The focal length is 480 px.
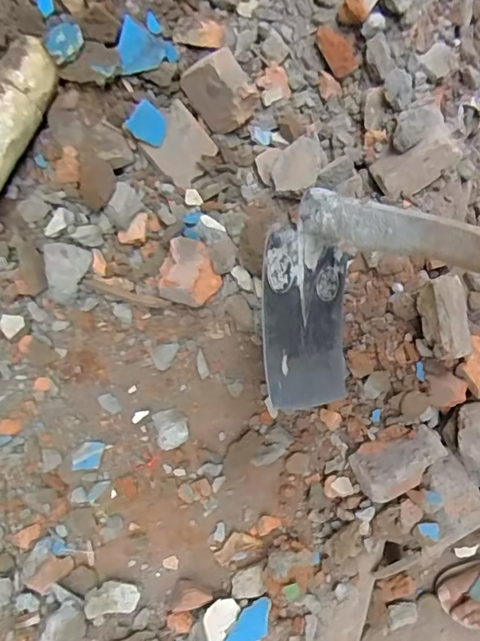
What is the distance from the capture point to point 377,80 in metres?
0.898

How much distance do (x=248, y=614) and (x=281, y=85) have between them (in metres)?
0.887

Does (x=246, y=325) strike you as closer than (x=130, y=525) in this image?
No

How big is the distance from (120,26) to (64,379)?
0.541 meters

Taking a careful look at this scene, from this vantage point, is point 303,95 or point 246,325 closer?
point 246,325

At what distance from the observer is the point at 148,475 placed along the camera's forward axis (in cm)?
77.0

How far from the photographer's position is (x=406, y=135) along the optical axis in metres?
0.787

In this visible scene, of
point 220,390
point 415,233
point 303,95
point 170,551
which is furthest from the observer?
point 303,95

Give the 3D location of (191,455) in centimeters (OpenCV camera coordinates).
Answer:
(-6.9, 22.4, 77.8)

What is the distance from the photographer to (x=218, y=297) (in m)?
0.871

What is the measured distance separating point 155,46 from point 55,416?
0.585 m

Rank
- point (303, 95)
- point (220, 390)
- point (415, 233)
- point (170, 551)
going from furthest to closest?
1. point (303, 95)
2. point (220, 390)
3. point (170, 551)
4. point (415, 233)

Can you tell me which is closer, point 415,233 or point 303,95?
point 415,233

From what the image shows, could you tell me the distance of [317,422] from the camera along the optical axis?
774mm

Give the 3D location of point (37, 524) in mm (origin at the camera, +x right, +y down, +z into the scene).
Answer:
(-282, 305, 735)

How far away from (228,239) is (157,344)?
0.700 ft

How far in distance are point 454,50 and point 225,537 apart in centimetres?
97.4

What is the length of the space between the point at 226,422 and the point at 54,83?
57.3 centimetres

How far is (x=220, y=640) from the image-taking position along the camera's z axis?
2.009ft

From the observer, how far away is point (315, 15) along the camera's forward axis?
36.26 inches

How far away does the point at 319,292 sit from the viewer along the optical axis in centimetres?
67.3

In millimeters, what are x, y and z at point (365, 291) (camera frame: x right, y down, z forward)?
(214, -41, 783)

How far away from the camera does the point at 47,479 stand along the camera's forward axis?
30.01 inches
